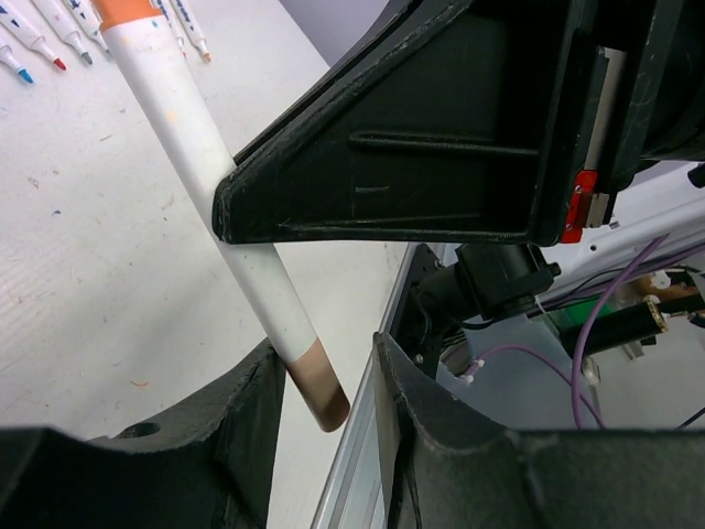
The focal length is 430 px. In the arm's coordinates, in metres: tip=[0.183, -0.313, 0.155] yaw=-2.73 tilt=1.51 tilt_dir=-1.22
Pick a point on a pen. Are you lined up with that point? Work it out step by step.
Pen: pixel (30, 35)
Where the gripper would land if lowered straight down: (335, 338)
Error right in the picture ≈ -0.145 m
Error up in the picture ≈ 0.212 m
Picture right, in the arm's axes = (cos(yaw), sin(yaw)) = (cos(-2.73), sin(-2.73)) = (-0.916, -0.400)
Picture up, in the arm's axes = (-sin(yaw), cos(yaw)) = (0.400, -0.916)
Move = error right × picture right + error up × picture up = -0.145 × (-0.916, -0.400) + 0.212 × (0.400, -0.916) = (0.218, -0.136) m
New position = tip + move = (0.183, -0.313) + (0.218, -0.136) = (0.401, -0.449) m
Distance to move = √(0.218² + (-0.136)²) = 0.257 m
Lined up (within 0.02 m)? 0.257 ≥ 0.02, so no
